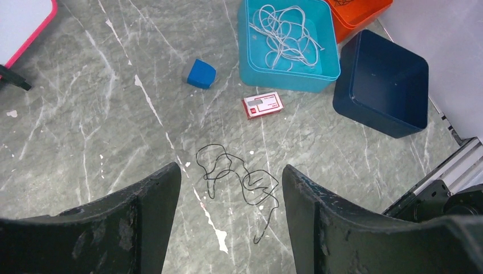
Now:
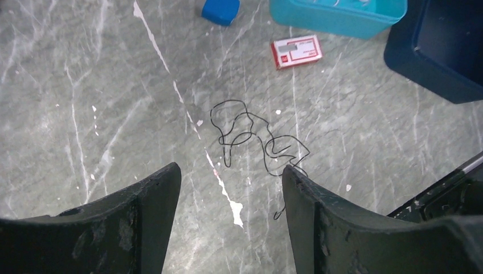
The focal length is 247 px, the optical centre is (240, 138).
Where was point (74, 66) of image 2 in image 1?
[87, 124]
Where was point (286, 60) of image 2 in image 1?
[254, 111]
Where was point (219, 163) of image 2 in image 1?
[204, 197]
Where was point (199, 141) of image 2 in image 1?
[187, 179]
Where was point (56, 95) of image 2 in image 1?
[71, 147]
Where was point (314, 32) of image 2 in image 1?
[275, 90]
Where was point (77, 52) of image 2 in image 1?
[90, 113]
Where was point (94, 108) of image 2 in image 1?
[101, 156]
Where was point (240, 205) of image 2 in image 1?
[224, 232]
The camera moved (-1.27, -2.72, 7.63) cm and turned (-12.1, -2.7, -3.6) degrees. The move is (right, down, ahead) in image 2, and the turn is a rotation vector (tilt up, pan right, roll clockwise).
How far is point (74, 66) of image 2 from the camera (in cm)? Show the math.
Same point in image 1: (87, 124)
Lens distortion: small
With the camera's turn undone = (87, 124) rotated by (12.1, 2.7, 3.6) degrees = (100, 62)
Disparity in x = 100 - 74 = 26 px
Pixels from centre = 100 - 240 = -140 px
Depth = (focal length · move right - pixels from centre · move ahead) / disparity = (247 · (-1.27) - (-140) · 7.63) / 26 = (-313.69 - (-1068.2)) / 26 = 754.51 / 26 = 29.0 cm
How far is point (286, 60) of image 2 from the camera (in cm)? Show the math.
Same point in image 1: (254, 111)
Lens distortion: small
With the camera's turn undone = (254, 111) rotated by (12.1, 2.7, 3.6) degrees = (270, 57)
Disparity in x = 270 - 286 = -16 px
Pixels from centre = 270 - 240 = 30 px
Depth = (focal length · move right - pixels from centre · move ahead) / disparity = (247 · (-1.27) - 30 · 7.63) / (-16) = (-313.69 - 228.9) / (-16) = -542.59 / (-16) = 33.9 cm
